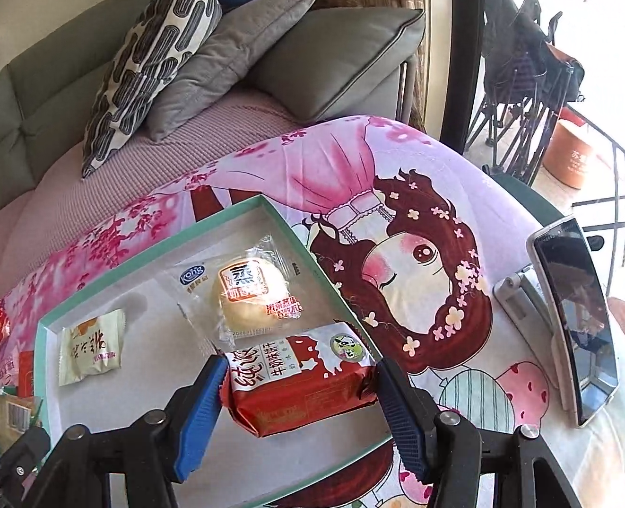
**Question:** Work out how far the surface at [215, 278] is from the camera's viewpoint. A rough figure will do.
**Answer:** Approximately 18 centimeters.

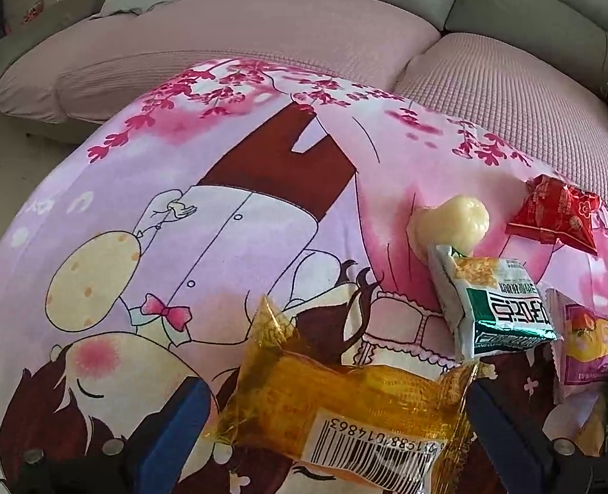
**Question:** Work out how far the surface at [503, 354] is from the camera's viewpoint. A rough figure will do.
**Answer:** Approximately 14 centimeters.

